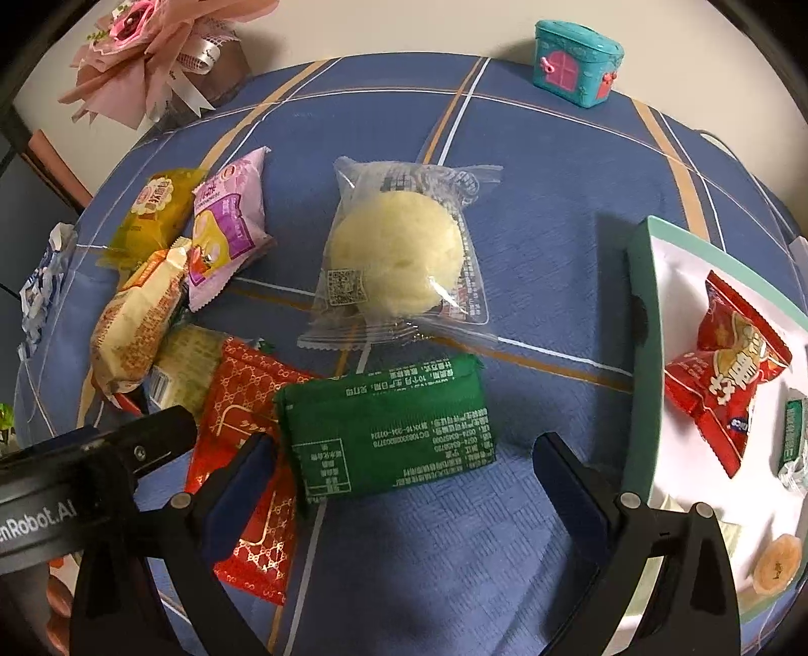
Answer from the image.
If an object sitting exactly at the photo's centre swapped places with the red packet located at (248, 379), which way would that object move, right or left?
Left.
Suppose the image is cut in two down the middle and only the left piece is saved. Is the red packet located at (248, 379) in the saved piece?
Yes.
